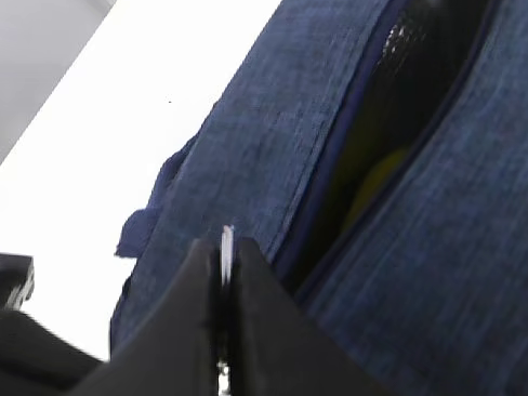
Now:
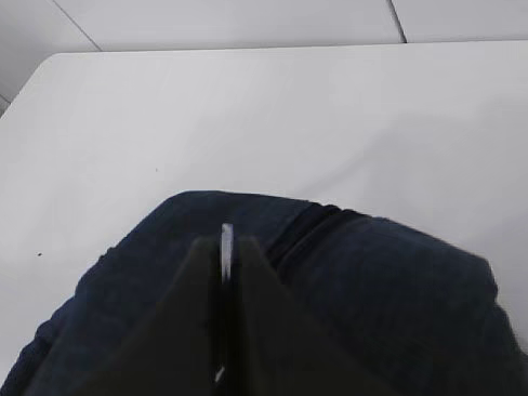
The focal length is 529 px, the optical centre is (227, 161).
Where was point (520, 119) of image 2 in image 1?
out of view
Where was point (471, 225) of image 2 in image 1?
out of view
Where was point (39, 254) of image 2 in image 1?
[163, 102]
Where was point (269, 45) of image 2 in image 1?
out of view
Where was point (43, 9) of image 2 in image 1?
out of view
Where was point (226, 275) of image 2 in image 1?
on the gripper
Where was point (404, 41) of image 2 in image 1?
out of view
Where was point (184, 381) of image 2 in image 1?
on the gripper
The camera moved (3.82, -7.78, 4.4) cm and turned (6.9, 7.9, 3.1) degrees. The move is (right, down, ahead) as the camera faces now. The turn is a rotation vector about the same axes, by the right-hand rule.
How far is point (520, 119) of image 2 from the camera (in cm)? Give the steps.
In image 1: out of view, so can't triangulate
Depth by eye ≈ 34.3 cm
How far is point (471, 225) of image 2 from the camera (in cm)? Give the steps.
In image 1: out of view, so can't triangulate
Depth by eye ≈ 32.0 cm
